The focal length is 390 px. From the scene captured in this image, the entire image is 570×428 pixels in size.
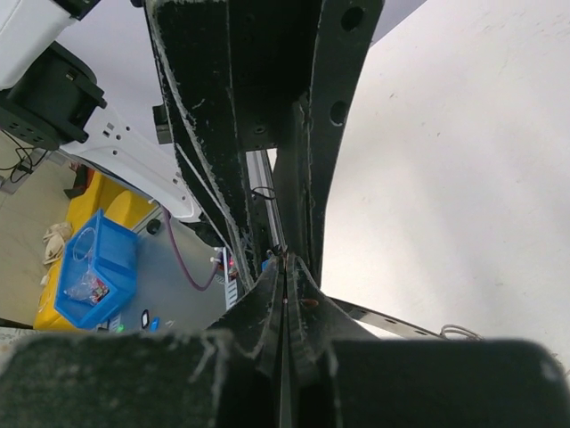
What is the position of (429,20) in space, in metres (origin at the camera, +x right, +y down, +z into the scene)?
(0.247, -0.330, 0.651)

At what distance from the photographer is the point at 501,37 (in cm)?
53.2

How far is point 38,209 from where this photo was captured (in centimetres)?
293.6

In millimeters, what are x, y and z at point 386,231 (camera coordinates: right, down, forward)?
(135, 23, 506)

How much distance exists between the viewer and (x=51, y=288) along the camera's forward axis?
2.614m

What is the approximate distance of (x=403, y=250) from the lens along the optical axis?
47.7 centimetres

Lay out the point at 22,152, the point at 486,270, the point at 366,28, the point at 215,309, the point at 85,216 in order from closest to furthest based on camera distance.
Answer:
the point at 366,28, the point at 486,270, the point at 215,309, the point at 22,152, the point at 85,216

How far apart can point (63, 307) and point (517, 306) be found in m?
0.883

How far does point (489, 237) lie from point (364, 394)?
1.450 ft

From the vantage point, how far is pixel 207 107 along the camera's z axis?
12.8 centimetres

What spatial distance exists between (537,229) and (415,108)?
0.266m

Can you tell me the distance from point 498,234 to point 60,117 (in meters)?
0.485

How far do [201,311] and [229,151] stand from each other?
1.950ft

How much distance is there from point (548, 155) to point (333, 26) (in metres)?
0.400

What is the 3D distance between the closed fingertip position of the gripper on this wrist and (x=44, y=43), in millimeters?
304

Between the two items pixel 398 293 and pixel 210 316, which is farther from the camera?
pixel 210 316

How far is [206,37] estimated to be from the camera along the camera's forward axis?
0.115m

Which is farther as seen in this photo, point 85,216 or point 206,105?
point 85,216

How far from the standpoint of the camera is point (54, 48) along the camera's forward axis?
390 millimetres

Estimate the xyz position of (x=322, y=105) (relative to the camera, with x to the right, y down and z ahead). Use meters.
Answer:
(0.014, -0.039, 0.138)

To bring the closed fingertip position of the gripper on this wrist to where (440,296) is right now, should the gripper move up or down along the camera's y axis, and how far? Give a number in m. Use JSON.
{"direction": "down", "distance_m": 0.072}

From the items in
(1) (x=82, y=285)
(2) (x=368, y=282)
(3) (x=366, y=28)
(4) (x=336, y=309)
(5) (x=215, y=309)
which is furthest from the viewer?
(1) (x=82, y=285)

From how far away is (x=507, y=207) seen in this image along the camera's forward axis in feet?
1.369

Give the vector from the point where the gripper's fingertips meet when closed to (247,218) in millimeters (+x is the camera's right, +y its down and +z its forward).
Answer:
(-15, -17, 1)

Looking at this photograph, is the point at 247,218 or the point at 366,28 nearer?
the point at 366,28

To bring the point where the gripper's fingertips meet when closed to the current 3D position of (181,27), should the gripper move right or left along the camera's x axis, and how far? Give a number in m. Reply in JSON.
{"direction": "left", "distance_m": 0.031}

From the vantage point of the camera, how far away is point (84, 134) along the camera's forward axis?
1.414ft
